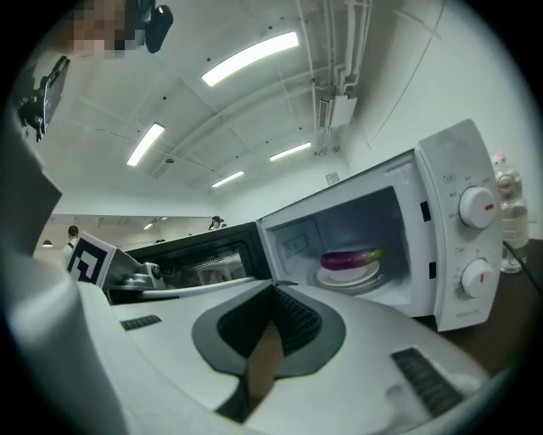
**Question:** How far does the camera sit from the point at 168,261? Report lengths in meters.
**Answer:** 0.211 m.

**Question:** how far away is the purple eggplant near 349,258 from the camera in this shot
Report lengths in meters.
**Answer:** 0.266 m.

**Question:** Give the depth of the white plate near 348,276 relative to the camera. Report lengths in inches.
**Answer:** 9.6 in.

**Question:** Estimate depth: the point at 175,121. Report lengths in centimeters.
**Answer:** 188.7 cm.

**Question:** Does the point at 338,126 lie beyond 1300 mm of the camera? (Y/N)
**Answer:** Y.

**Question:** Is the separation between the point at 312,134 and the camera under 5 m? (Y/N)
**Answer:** Y.

